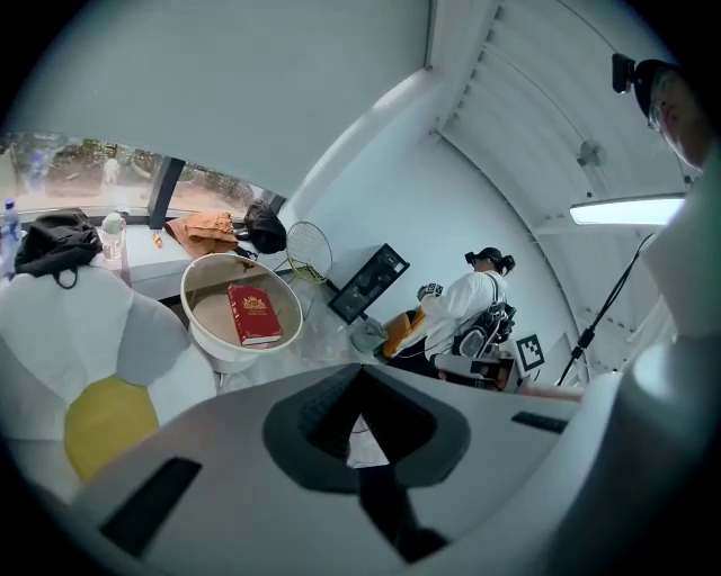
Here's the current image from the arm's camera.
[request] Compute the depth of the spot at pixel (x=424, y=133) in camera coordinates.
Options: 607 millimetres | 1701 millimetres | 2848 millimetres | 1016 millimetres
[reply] 1701 millimetres
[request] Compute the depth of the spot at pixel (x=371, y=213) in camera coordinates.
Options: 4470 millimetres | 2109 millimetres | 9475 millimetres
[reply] 2109 millimetres
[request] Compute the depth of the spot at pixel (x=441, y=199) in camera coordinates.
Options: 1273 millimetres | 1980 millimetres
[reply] 1980 millimetres
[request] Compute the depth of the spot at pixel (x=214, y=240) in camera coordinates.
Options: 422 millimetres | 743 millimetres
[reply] 743 millimetres
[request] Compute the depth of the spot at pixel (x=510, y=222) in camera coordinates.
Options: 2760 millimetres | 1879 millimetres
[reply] 1879 millimetres
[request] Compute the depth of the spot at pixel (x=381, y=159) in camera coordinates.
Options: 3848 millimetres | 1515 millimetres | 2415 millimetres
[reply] 1515 millimetres
